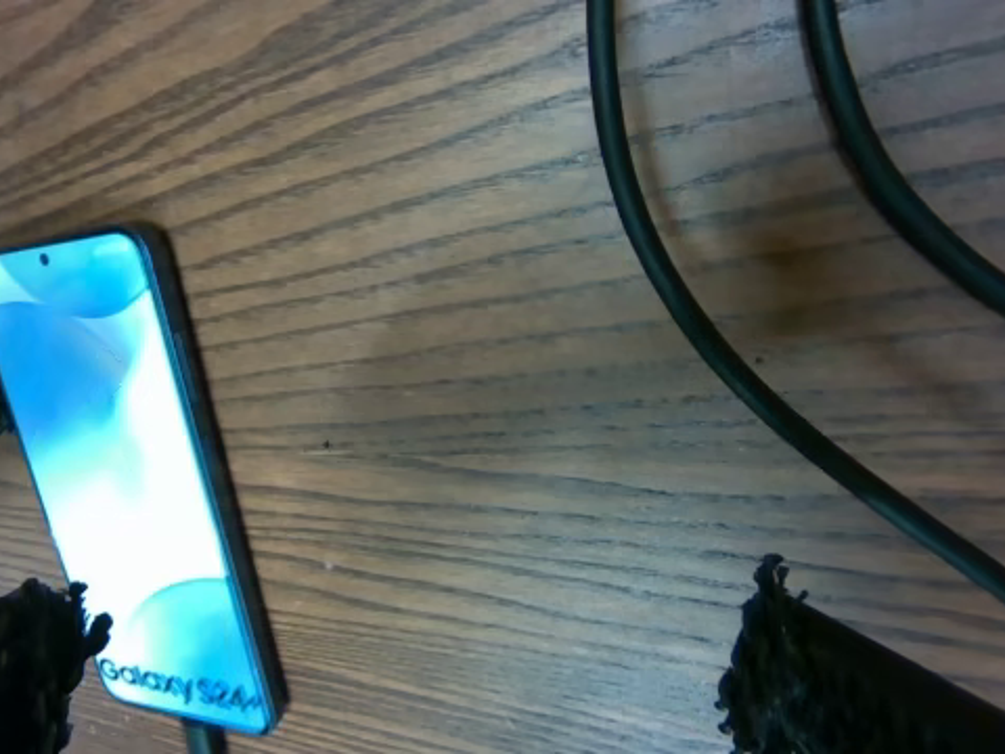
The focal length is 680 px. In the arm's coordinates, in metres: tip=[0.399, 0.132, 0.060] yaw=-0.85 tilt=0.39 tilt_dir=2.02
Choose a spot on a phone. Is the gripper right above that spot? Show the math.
Phone: pixel (78, 296)
Where the gripper would land: (525, 437)
Gap right in the picture ≈ -0.123 m
Gap up in the picture ≈ 0.024 m
Picture right, in the arm's axes = (cos(yaw), sin(yaw)) = (cos(-0.85), sin(-0.85)) = (0.660, -0.751)
Picture up, in the arm's axes = (-sin(yaw), cos(yaw)) = (0.751, 0.660)
Move = gap right × picture right + gap up × picture up = -0.123 × (0.660, -0.751) + 0.024 × (0.751, 0.660) = (-0.063, 0.108) m
New position = tip + move = (0.399, 0.132) + (-0.063, 0.108) = (0.336, 0.240) m
Length of the move = √((-0.063)² + 0.108²) = 0.125 m
Lined up (within 0.02 m)? 0.125 ≥ 0.02, so no
